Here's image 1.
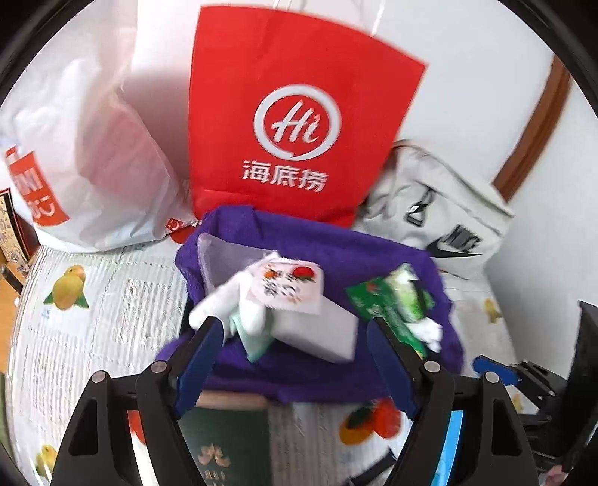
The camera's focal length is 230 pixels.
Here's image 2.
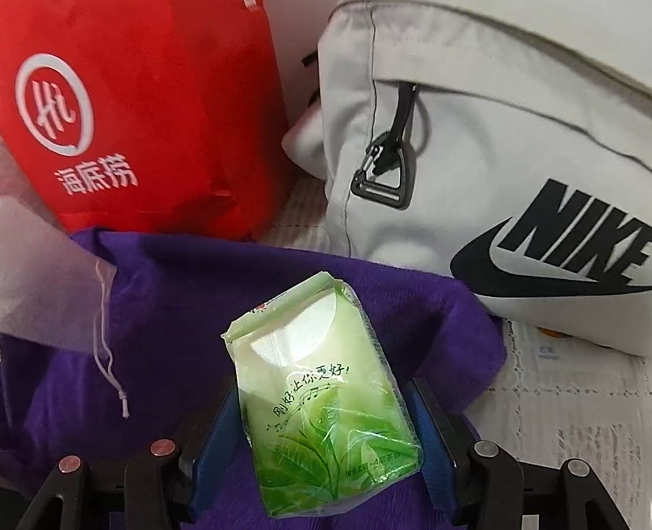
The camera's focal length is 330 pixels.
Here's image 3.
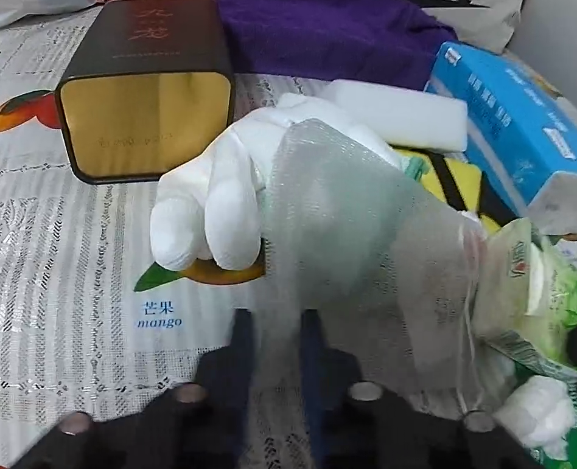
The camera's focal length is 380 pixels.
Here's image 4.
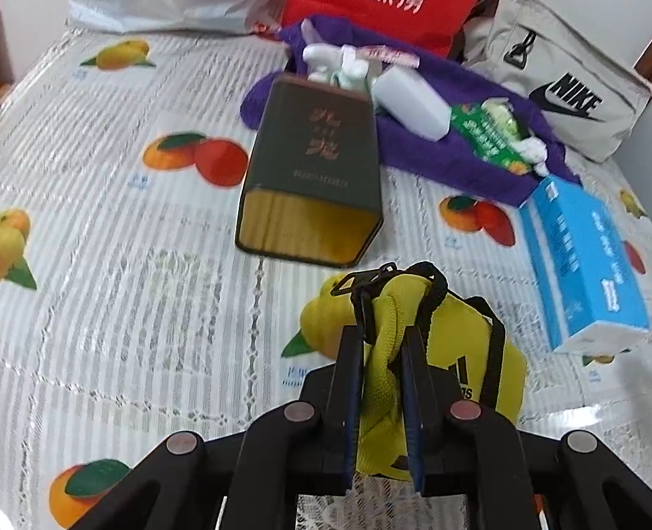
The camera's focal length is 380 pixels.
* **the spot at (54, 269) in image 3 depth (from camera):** 5 in
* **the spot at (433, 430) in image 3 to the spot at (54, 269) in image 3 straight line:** 6 in
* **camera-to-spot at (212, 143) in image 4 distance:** 11 in
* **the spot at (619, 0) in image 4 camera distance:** 16 in
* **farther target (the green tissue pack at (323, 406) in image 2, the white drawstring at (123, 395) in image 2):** the white drawstring
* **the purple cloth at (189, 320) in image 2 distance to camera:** 8 in
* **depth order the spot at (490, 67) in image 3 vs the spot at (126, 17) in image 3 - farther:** the spot at (490, 67) in image 3
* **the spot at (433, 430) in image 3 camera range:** 3 in
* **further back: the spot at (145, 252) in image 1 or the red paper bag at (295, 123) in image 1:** the spot at (145, 252) in image 1
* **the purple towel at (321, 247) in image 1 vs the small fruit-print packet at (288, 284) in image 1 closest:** the small fruit-print packet
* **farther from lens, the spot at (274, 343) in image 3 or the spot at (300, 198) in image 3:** the spot at (274, 343) in image 3
